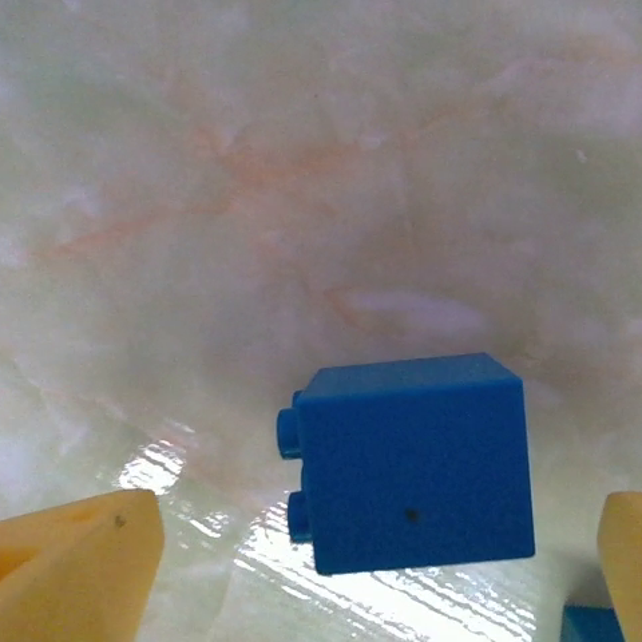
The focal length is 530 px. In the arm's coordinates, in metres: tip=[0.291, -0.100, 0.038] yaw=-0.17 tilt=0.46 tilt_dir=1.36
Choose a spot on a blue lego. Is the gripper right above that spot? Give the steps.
Blue lego: pixel (413, 462)
Spot straight below the gripper: (379, 484)
Error right in the image ≈ 0.006 m
Error up in the image ≈ 0.007 m
Image right, in the arm's axes = (cos(yaw), sin(yaw)) = (cos(-0.17), sin(-0.17)) = (0.986, -0.169)
Image up, in the arm's axes = (-sin(yaw), cos(yaw)) = (0.169, 0.986)
Move = error right × image right + error up × image up = 0.006 × (0.986, -0.169) + 0.007 × (0.169, 0.986) = (0.007, 0.006) m
Goal = tip + move = (0.291, -0.100) + (0.007, 0.006) = (0.298, -0.094) m
Distance to move = √(0.007² + 0.006²) = 0.009 m
Lined up (within 0.02 m)? 0.009 < 0.02, so yes
